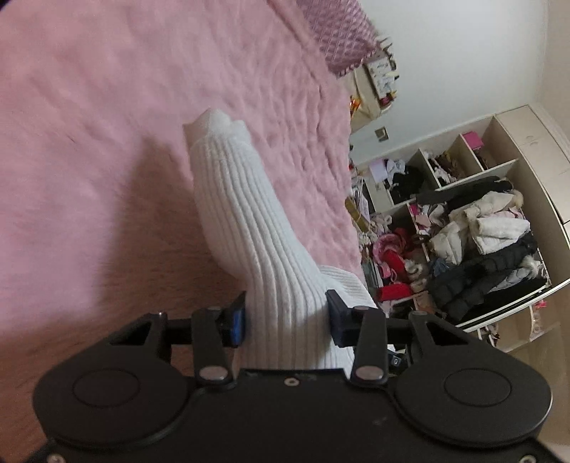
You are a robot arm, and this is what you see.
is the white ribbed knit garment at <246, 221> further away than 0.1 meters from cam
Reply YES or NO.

YES.

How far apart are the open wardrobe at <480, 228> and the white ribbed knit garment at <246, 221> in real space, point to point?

210 centimeters.

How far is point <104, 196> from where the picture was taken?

16 centimeters.

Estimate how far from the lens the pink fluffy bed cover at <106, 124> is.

17 centimeters.

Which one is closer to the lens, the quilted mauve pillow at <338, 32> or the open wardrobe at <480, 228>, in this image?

The quilted mauve pillow.

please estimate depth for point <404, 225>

225 centimeters.

